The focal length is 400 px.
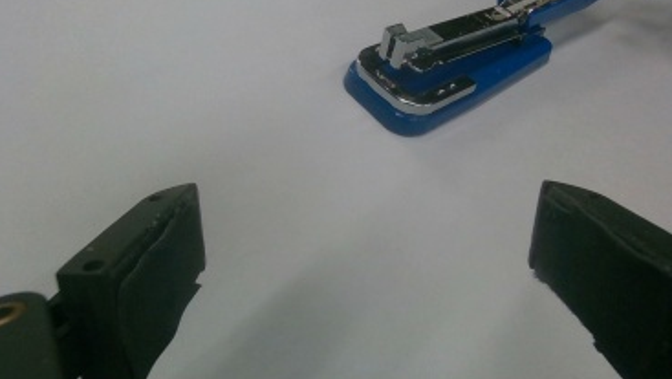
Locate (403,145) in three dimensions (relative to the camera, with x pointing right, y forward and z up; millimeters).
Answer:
(33, 196, 22)

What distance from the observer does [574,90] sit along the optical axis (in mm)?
238

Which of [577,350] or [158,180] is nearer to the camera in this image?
[577,350]

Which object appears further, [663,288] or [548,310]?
[548,310]

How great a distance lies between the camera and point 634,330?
0.068 m

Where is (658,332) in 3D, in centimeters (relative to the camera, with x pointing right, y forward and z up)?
(5.1, 6.4, -2.3)

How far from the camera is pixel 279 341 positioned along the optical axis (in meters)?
0.135

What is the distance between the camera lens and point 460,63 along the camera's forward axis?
21.7 cm

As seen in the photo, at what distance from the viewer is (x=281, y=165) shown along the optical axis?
0.589 feet

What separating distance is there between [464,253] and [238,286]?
90 millimetres

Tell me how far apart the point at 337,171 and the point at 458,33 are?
97mm

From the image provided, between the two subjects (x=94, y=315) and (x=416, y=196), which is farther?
(x=416, y=196)

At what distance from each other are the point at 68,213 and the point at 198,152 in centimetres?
5.6

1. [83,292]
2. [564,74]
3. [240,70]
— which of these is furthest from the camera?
[564,74]

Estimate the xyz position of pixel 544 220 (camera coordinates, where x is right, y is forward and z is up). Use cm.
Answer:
(4.4, 8.4, -0.6)

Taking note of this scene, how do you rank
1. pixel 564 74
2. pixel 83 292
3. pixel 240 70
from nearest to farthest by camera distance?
1. pixel 83 292
2. pixel 240 70
3. pixel 564 74

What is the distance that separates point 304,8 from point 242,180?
148 mm

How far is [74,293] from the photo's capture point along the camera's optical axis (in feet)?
0.203

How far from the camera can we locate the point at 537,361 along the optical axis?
0.141 m

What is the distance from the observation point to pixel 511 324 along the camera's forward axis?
14.7 cm

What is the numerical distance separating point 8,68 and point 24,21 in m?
0.044

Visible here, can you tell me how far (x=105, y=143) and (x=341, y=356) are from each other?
137 mm

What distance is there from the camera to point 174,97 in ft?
0.649
